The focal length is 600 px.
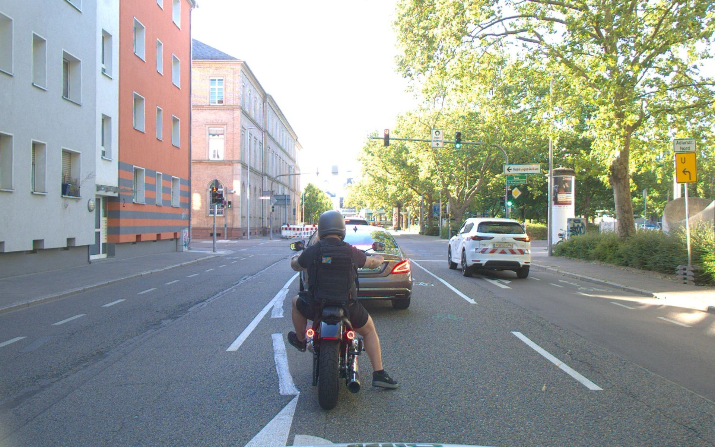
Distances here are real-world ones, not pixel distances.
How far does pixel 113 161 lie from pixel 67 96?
310 cm

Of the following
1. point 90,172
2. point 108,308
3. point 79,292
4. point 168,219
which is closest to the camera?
point 108,308

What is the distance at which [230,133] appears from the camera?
4815 centimetres

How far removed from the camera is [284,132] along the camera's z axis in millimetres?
76371

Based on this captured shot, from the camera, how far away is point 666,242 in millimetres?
16997

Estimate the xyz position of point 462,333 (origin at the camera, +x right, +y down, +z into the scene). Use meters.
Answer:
(1.39, 1.51, 8.43)

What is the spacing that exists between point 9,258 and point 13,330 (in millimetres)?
7260

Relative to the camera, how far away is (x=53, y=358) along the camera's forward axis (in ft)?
23.1

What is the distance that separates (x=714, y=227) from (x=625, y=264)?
3073 millimetres

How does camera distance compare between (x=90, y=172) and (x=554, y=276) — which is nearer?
(x=554, y=276)

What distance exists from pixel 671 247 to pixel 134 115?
19.9 m

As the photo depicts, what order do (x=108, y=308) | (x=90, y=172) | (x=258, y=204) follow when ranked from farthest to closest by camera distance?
1. (x=258, y=204)
2. (x=90, y=172)
3. (x=108, y=308)

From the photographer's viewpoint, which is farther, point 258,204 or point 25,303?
point 258,204

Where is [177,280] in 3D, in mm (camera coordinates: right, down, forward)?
(-4936, 1541, 16008)

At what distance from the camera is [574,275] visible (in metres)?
18.8

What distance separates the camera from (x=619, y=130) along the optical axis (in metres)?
20.1

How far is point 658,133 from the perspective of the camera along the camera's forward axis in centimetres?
2165

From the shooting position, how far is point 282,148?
243ft

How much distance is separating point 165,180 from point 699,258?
21215mm

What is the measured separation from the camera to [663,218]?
60.1 ft

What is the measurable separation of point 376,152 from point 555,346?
223 ft

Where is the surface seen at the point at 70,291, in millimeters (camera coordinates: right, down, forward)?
(-6494, 1501, 13328)

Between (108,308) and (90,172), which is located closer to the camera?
(108,308)
